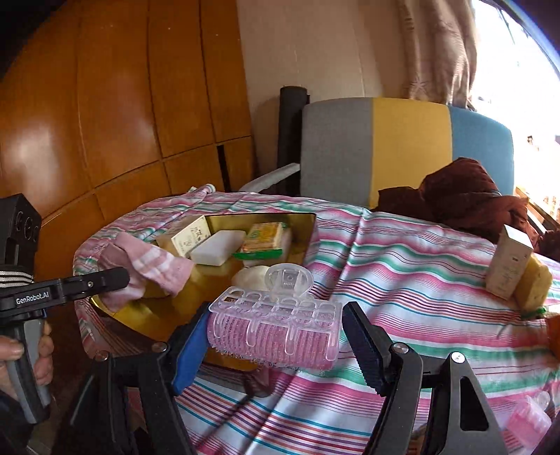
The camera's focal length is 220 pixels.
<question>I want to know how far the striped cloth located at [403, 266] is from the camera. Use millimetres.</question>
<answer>~285 millimetres.</answer>
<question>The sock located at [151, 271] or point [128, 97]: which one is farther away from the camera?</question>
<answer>Point [128, 97].</answer>
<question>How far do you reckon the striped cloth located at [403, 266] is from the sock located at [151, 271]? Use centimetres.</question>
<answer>~32.1 centimetres.</answer>
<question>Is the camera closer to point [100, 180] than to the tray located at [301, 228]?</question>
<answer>Nope.</answer>
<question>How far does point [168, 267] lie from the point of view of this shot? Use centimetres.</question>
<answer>~17.6 centimetres.</answer>
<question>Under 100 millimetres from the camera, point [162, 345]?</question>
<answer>Yep.</answer>
